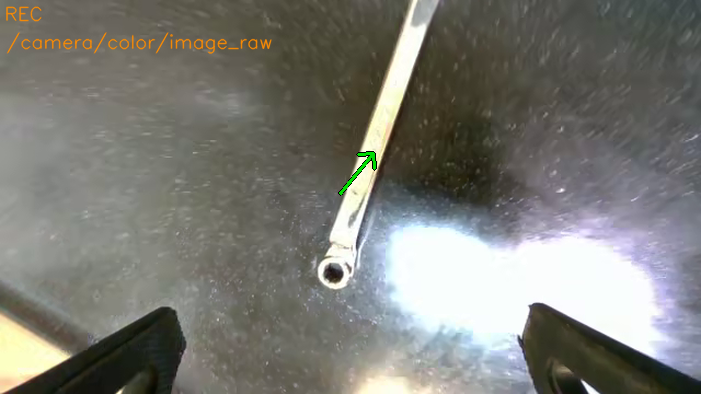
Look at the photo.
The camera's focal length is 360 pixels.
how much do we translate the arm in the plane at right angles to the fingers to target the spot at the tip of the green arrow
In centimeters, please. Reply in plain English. 0.8 cm right and 1.4 cm up to line up with the spot at the tip of the green arrow.
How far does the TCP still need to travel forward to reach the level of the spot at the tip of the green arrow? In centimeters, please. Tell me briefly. Looks like 10.2 cm.
